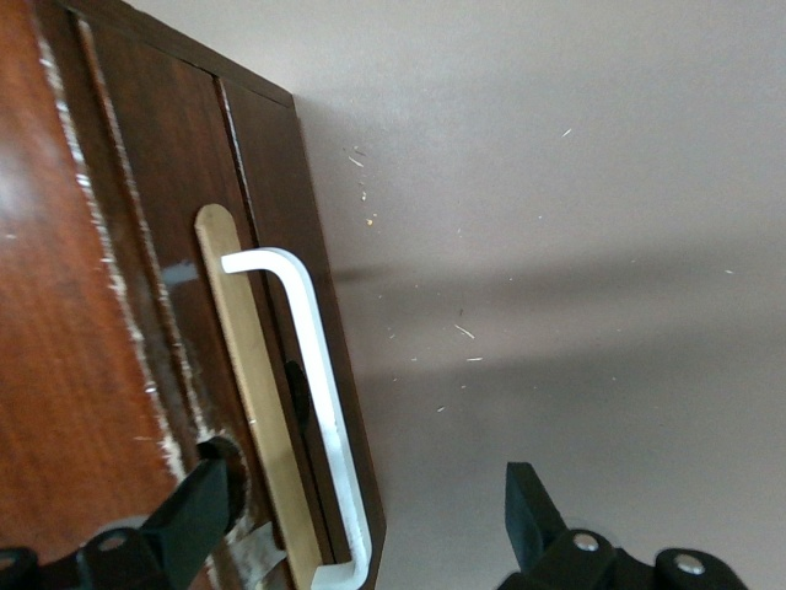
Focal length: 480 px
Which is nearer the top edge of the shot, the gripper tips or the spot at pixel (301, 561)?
the gripper tips

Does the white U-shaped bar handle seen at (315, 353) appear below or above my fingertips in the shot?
above

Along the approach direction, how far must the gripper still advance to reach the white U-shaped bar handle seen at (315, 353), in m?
~0.030 m

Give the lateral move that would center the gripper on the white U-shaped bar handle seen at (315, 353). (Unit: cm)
2.2 cm left

